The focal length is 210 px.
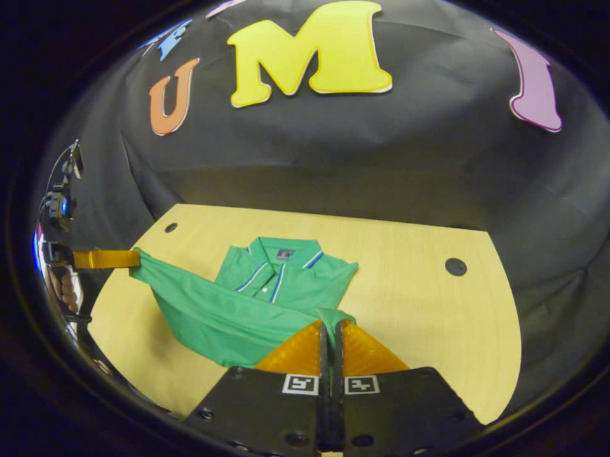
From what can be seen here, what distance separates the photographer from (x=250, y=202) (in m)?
0.595

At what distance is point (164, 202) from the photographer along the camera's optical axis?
747mm

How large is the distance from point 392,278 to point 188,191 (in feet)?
2.361

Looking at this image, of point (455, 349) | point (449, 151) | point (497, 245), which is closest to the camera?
point (455, 349)

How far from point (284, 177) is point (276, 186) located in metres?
0.045

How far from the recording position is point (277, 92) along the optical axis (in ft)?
1.058

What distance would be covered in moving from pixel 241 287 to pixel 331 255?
0.205m

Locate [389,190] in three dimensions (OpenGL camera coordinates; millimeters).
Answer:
(183, 96, -411)

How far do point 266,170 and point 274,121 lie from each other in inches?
5.49

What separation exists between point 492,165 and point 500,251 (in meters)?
0.310

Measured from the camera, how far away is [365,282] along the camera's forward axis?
0.364 m

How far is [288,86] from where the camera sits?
305mm

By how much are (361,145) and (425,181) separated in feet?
0.513

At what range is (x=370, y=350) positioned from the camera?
0.290 feet

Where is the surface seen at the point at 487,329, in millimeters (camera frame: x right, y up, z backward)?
(319, -210, -207)

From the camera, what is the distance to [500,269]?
29.7 centimetres

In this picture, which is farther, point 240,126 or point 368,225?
point 368,225

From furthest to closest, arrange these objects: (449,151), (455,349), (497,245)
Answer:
(497,245) → (449,151) → (455,349)

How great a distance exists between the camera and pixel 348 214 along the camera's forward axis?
519mm

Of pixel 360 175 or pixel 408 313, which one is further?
pixel 360 175

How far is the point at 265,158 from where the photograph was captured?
0.444 meters

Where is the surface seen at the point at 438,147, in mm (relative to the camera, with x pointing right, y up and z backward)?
(237, 173, -285)

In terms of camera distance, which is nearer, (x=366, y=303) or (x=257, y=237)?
(x=366, y=303)
